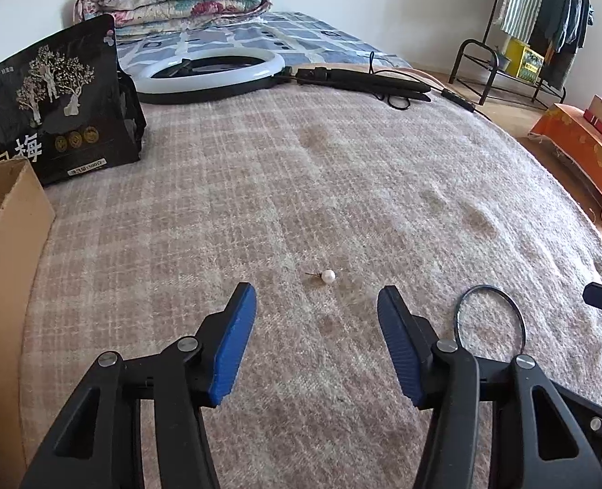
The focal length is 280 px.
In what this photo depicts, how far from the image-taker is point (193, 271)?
173mm

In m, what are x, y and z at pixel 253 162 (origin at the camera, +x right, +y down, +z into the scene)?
(-0.043, -0.073, 0.245)

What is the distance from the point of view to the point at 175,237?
187mm

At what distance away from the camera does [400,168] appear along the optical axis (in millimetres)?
259

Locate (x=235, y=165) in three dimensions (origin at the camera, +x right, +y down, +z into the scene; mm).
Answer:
(-59, -70, 240)

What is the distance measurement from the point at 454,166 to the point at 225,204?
243 millimetres

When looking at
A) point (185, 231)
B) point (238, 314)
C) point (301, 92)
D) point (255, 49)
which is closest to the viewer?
point (238, 314)

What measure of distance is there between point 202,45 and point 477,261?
763 mm

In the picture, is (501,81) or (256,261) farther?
(501,81)

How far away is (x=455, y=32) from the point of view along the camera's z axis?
1386 millimetres

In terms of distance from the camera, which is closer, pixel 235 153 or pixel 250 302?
pixel 250 302

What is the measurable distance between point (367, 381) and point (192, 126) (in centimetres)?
29.1

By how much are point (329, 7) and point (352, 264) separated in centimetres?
163.2

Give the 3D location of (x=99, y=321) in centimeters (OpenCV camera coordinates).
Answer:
(-12.9, 5.2, 14.2)

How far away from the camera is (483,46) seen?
114.9 centimetres

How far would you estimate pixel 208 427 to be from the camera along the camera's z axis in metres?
0.117

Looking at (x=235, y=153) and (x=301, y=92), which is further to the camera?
(x=301, y=92)

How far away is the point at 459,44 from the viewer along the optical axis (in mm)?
1481

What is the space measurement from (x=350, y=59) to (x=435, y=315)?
1.933ft

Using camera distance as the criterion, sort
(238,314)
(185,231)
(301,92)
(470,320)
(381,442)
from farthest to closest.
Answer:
(301,92) → (185,231) → (470,320) → (381,442) → (238,314)

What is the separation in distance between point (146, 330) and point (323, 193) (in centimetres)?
16.6

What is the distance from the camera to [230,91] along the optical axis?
1.051 feet

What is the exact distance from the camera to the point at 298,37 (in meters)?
0.658
